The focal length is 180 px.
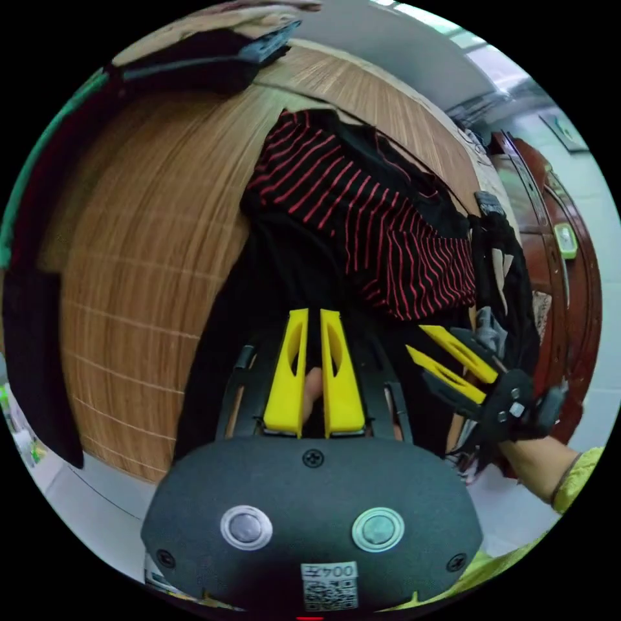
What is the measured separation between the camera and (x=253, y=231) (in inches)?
7.54

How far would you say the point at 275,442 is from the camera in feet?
0.160

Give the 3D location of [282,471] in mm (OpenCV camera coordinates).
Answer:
(-9, 45, 41)

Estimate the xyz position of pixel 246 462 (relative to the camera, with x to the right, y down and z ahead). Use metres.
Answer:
(-0.021, 0.044, 0.042)

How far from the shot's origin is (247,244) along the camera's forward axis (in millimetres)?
191

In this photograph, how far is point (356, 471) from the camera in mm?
41

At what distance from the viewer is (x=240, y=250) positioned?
0.627 feet

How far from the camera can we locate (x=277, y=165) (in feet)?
0.612

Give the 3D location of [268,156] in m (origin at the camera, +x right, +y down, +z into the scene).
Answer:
(-0.061, -0.214, 0.181)

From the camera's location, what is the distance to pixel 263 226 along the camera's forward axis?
0.189 metres

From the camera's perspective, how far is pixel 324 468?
0.140ft

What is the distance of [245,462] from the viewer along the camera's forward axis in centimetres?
4.2
